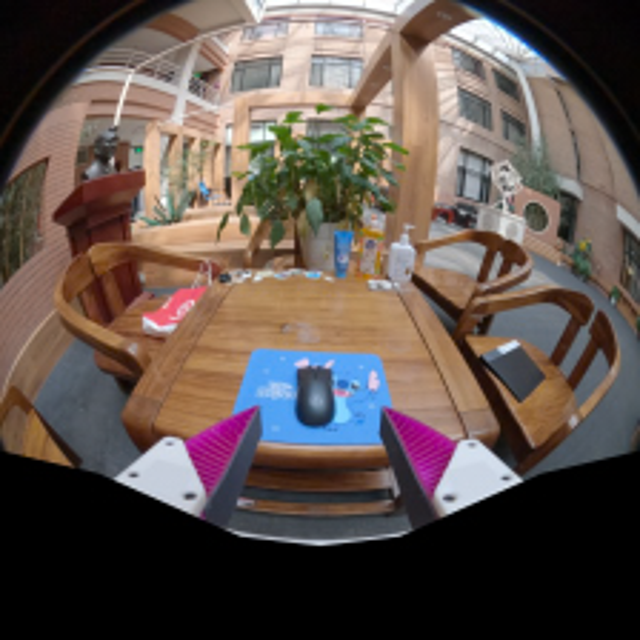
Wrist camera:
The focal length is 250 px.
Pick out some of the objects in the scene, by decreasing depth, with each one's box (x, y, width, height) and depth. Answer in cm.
1. white sculpture: [491, 160, 32, 51], 393.3 cm
2. wooden chair: [243, 220, 60, 51], 150.6 cm
3. wooden chair: [411, 229, 123, 91], 119.3 cm
4. green potted plant: [234, 111, 175, 160], 113.0 cm
5. yellow bottle: [357, 214, 29, 66], 79.7 cm
6. white pump bottle: [389, 223, 28, 60], 79.0 cm
7. blue tube: [334, 231, 20, 46], 78.3 cm
8. red paper bag: [143, 286, 63, 51], 77.8 cm
9. black notebook: [483, 340, 63, 63], 67.2 cm
10. blue mouse pad: [234, 349, 157, 97], 42.9 cm
11. black computer mouse: [297, 366, 37, 60], 35.6 cm

